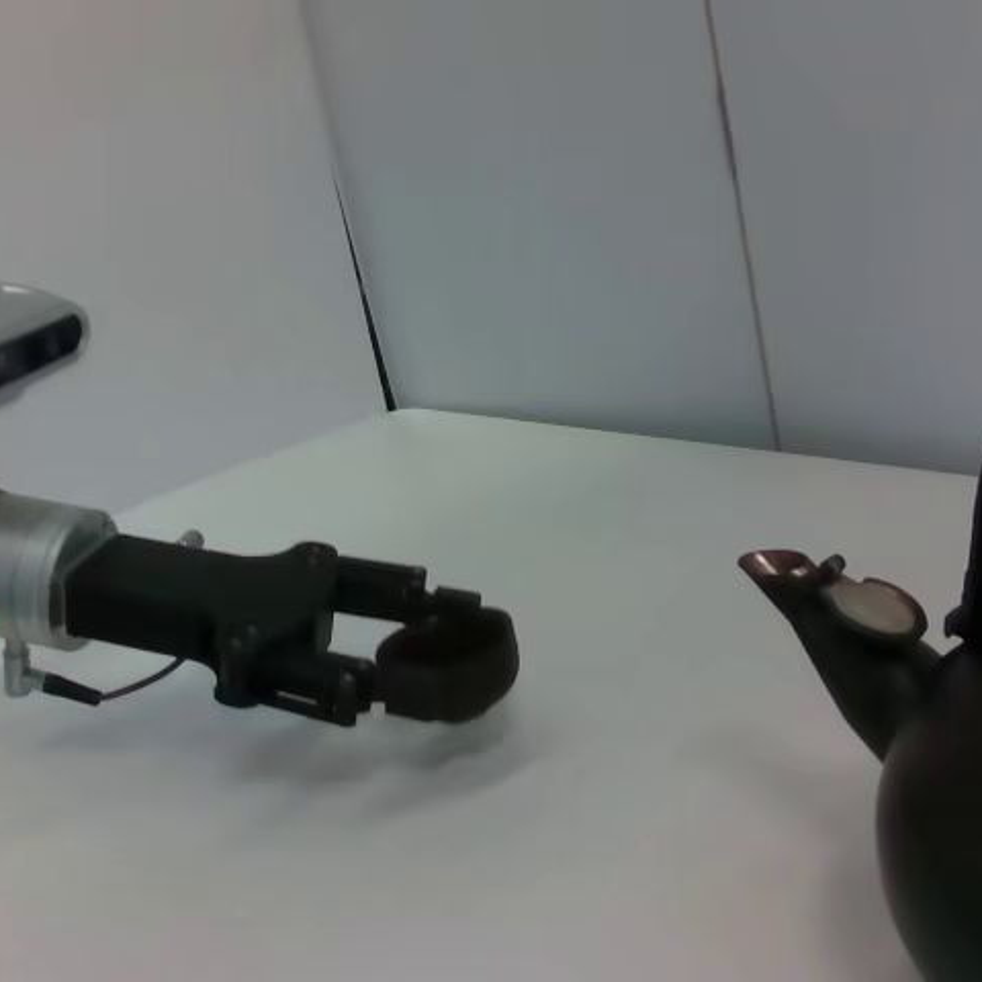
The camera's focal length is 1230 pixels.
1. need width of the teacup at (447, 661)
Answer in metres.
0.051 m.
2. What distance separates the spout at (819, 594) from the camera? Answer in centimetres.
32.5 cm.
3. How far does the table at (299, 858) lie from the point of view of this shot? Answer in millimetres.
414 mm.
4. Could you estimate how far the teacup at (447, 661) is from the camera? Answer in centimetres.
43.1 cm.
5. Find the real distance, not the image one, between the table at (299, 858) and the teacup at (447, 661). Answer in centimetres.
8.2 cm.
